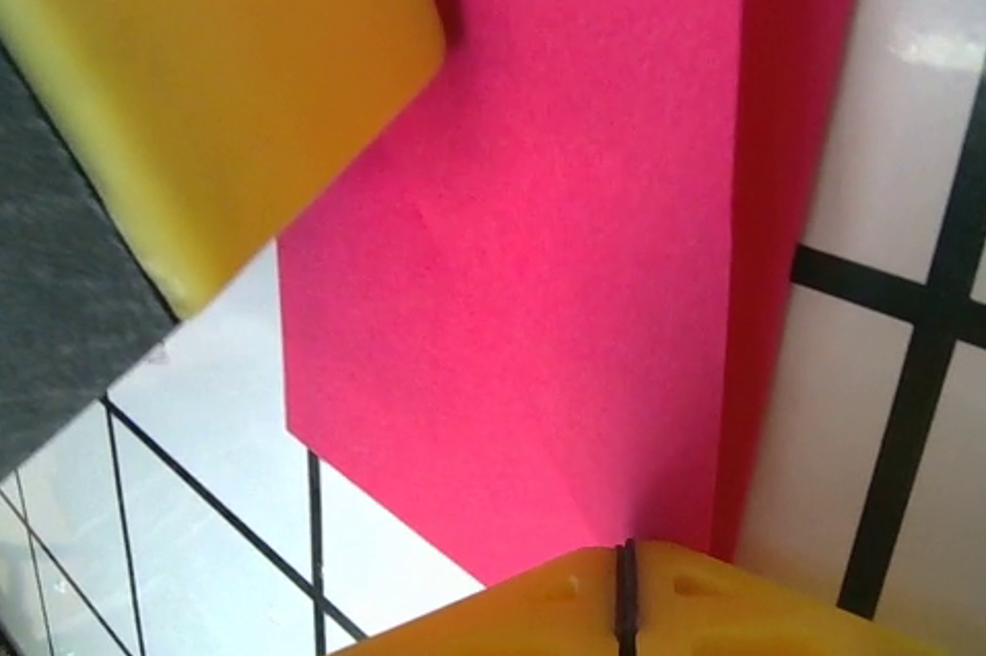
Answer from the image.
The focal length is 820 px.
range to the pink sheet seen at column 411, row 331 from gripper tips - 4.7 cm.
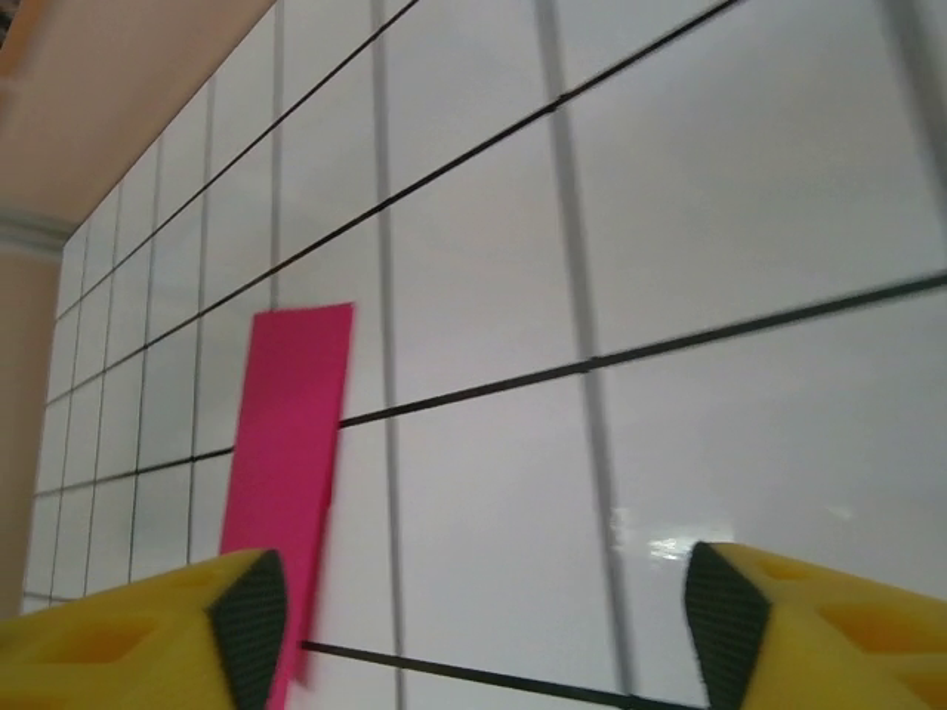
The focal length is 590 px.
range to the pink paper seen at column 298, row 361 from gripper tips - 23.9 cm.
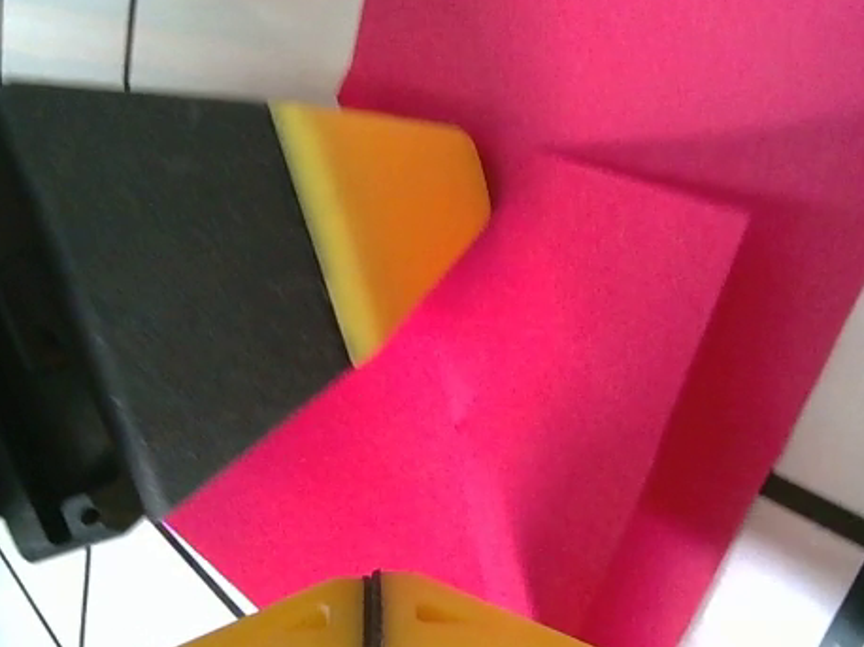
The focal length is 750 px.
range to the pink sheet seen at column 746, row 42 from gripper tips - 8.6 cm.
